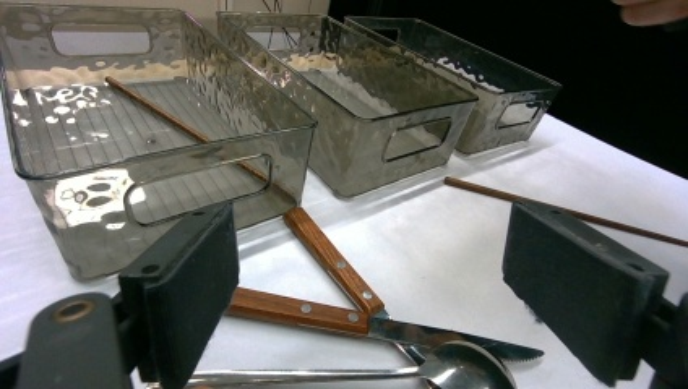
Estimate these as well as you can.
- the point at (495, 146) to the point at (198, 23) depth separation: 8 cm
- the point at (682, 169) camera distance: 66 cm
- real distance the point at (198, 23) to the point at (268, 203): 22 cm
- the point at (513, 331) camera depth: 23 cm
